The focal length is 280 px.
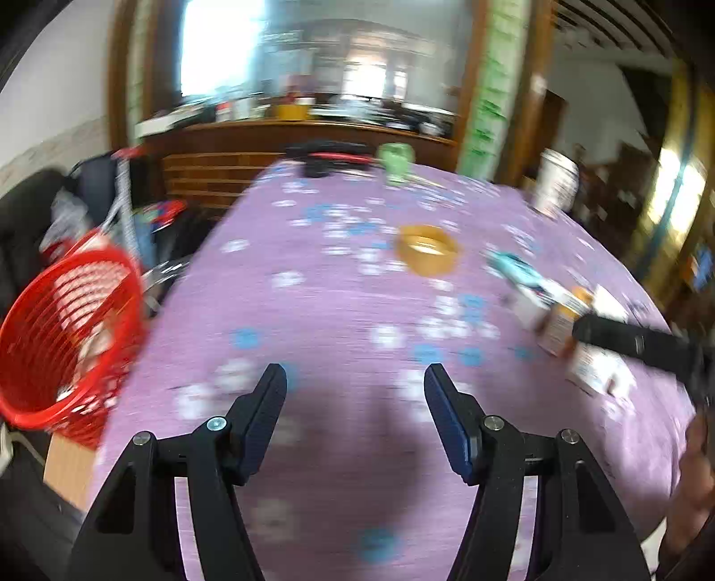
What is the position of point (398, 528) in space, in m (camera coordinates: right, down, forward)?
(0.024, 0.129, 0.113)

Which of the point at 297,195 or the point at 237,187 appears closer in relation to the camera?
the point at 297,195

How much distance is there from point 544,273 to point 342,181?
40.2cm

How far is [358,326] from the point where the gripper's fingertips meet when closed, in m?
0.097

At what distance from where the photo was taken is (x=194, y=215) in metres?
0.832

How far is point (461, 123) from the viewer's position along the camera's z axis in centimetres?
74.7

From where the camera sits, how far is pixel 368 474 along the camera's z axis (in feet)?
0.453

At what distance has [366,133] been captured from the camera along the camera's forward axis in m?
0.747

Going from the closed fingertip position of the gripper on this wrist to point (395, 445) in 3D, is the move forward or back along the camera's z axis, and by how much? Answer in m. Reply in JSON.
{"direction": "forward", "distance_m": 0.024}

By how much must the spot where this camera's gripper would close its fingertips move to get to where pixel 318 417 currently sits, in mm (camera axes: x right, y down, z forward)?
(-24, 42, 32)

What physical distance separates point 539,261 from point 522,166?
27.29 inches

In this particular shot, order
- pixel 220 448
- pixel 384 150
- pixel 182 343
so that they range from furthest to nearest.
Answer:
pixel 384 150
pixel 182 343
pixel 220 448

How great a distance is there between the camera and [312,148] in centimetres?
55.2

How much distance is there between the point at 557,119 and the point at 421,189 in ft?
16.268

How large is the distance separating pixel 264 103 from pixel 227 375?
100.7cm

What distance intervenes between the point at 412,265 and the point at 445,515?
24.2 cm

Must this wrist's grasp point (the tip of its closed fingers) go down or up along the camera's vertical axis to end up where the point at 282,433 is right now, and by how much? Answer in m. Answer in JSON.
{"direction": "down", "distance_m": 0.049}

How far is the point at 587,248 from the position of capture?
49.2cm

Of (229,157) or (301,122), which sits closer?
(301,122)

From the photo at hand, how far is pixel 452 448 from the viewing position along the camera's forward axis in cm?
7.2

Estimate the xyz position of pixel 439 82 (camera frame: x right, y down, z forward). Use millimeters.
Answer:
(312, -804, 762)

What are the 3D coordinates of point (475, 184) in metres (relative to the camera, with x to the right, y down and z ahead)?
(0.338, -0.321, 0.680)

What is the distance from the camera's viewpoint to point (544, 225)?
54.0 cm

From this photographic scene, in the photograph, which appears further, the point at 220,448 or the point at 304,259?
the point at 304,259

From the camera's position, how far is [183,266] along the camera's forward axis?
0.670 meters

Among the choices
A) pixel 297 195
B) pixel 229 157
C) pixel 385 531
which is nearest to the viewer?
pixel 385 531

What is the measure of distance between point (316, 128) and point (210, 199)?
0.491 m
